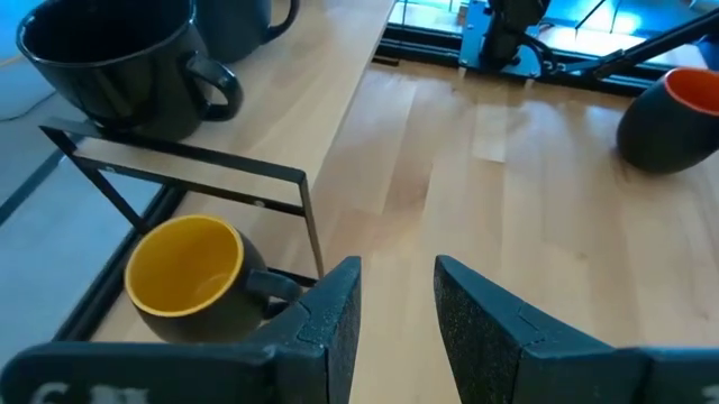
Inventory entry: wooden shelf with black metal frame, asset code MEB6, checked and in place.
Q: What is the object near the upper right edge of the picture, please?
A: A dark cup with an orange-red inside
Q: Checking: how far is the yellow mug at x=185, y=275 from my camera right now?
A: 0.320 metres, roughly.
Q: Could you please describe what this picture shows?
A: A dark gripper reaches over a light wooden surface, with dark mugs on and under a small wooden shelf with a black frame, and another dark cup with an orange-red inside at the right.
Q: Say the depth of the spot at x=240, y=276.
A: I'd estimate 0.275 metres.
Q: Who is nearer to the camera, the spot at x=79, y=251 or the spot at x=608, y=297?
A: Going with the spot at x=608, y=297.
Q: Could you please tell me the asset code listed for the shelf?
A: MEB6
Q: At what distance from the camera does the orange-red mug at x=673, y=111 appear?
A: The depth is 0.406 metres.
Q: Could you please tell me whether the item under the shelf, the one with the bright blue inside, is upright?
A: Its inside is yellow, not blue.
